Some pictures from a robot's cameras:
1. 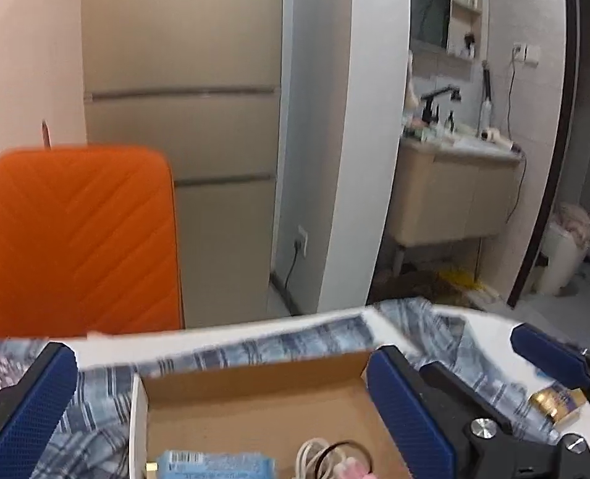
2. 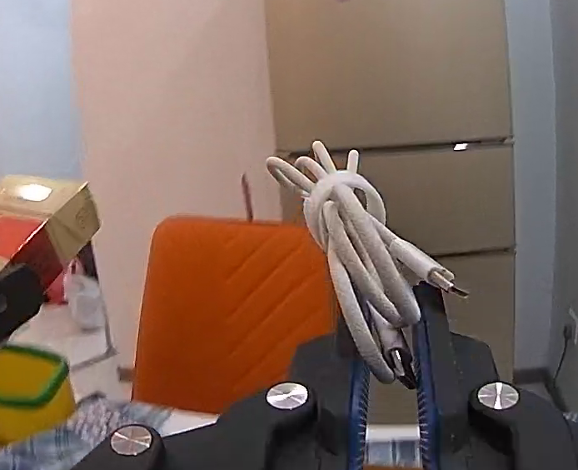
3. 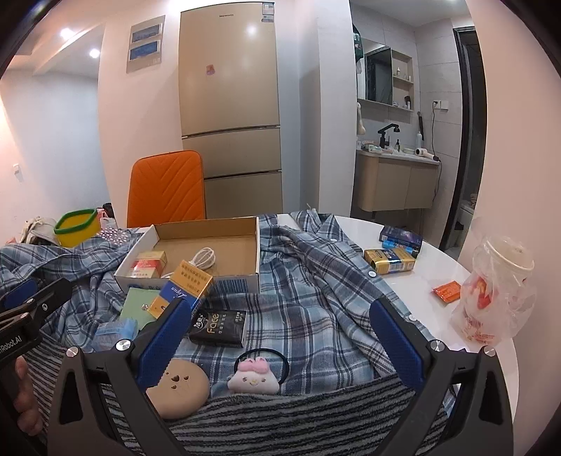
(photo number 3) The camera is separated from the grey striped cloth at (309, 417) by 11.6 centimetres.
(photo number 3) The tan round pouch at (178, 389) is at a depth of 14.2 centimetres.
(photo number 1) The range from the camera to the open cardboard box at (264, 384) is 34.9 centimetres.
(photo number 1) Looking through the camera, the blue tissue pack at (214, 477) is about 21.9 centimetres away.
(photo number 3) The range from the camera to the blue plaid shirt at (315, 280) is 32.2 centimetres.
